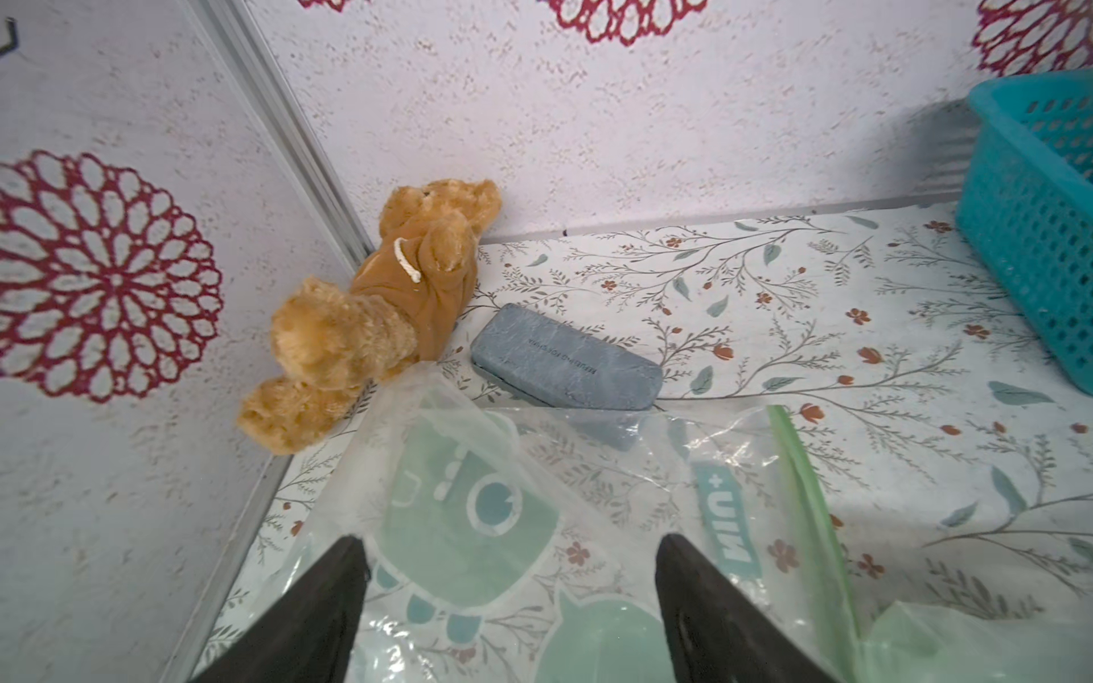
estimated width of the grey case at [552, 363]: 6.7cm
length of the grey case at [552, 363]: 16.1cm
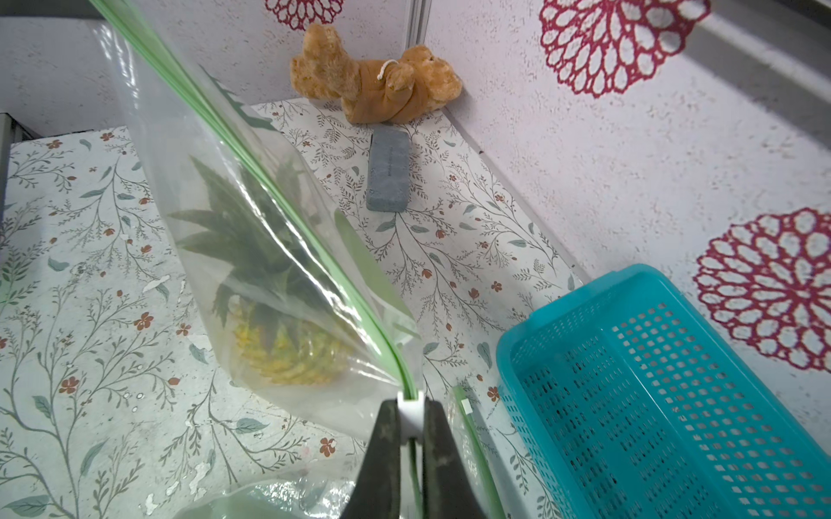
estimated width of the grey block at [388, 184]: 6.7cm
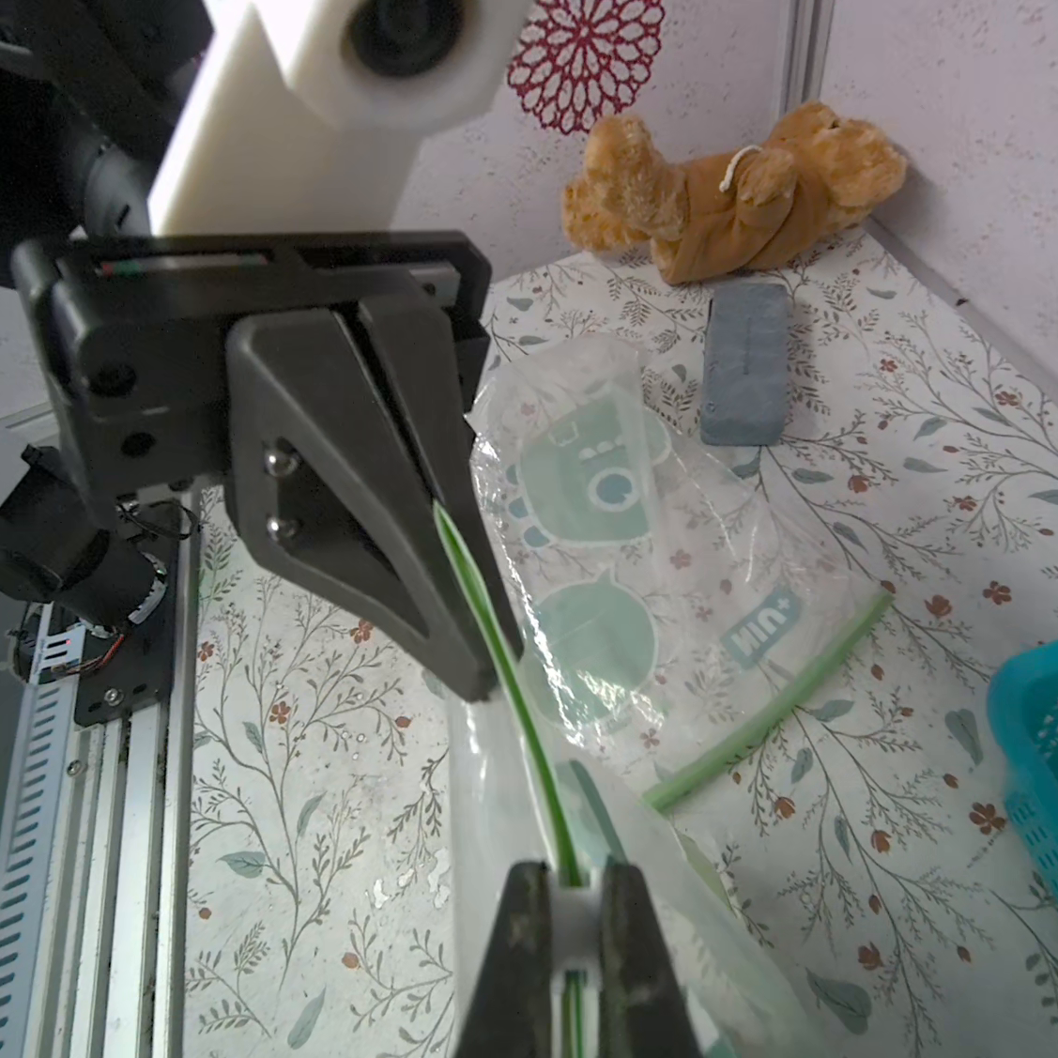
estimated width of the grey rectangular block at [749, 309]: 6.7cm
